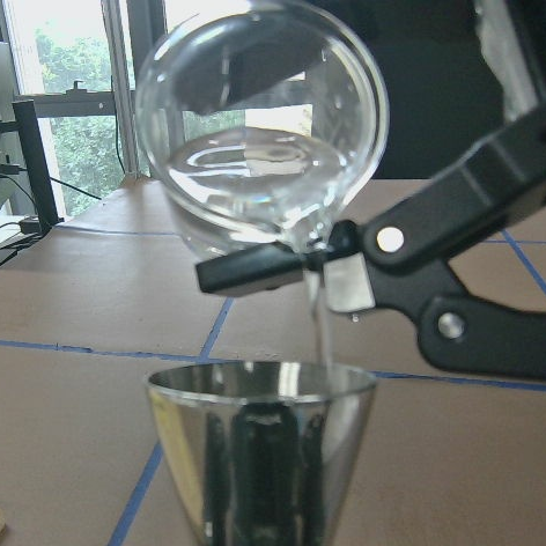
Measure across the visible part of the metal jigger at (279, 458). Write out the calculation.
Real size ≈ 7.4 cm
Endpoints: (165, 458), (356, 458)
Apparent size = 356 − 165 = 191 px
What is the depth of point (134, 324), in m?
0.676
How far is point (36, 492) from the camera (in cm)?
42.7
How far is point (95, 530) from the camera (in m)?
0.389
